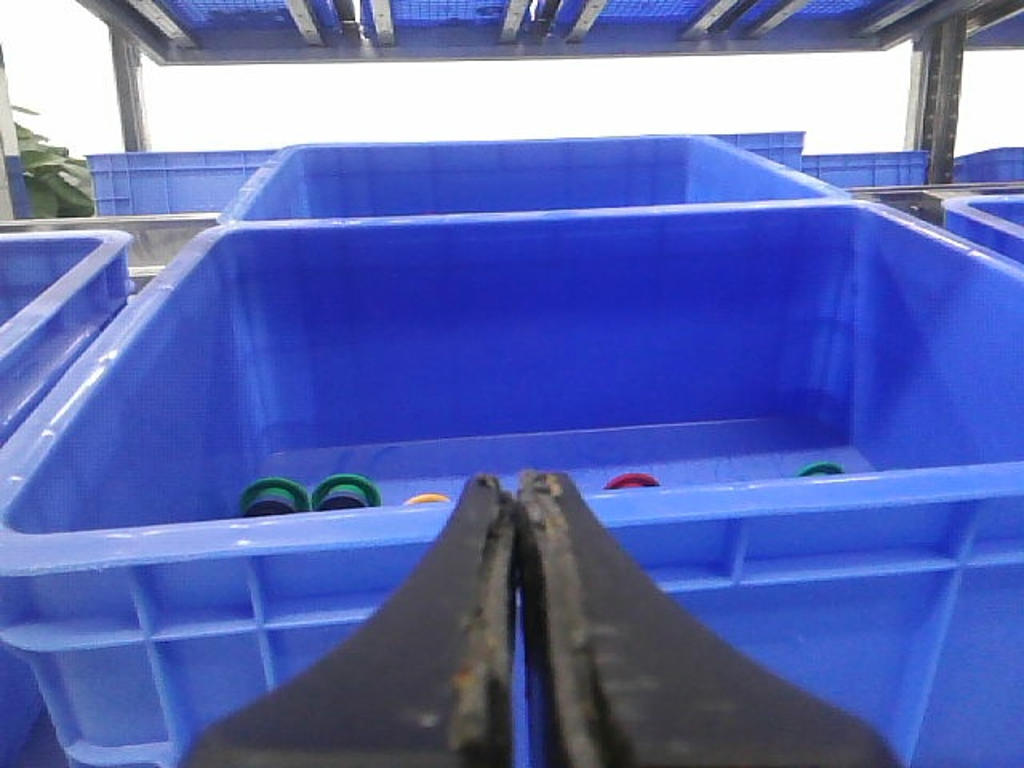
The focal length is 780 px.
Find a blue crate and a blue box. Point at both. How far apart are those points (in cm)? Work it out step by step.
Blue crate: pixel (460, 176), depth ≈ 80.4 cm
Blue box: pixel (709, 348), depth ≈ 54.5 cm
Difference across the image ≈ 25.9 cm
Depth difference = 80.4 - 54.5 = 25.9 cm
Total distance = sqrt(difference across the image^2 + depth difference^2) = sqrt(25.9^2 + 25.9^2) = 36.6 cm
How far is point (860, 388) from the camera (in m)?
0.525
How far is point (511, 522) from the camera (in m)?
0.108
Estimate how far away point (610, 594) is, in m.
0.080
